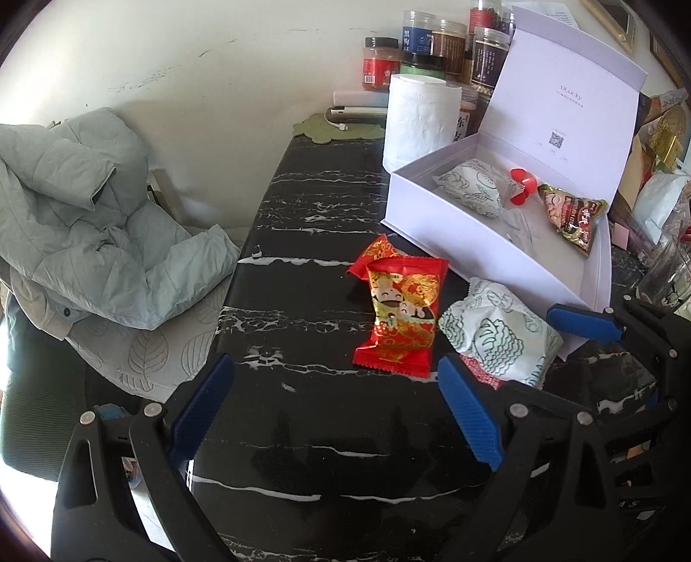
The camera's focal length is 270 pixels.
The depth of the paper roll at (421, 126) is 0.251 m.
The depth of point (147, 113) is 0.440 m.
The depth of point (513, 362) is 0.126 m.
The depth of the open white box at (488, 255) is 0.183 m.
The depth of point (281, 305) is 0.205 m.
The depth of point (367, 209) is 0.275 m.
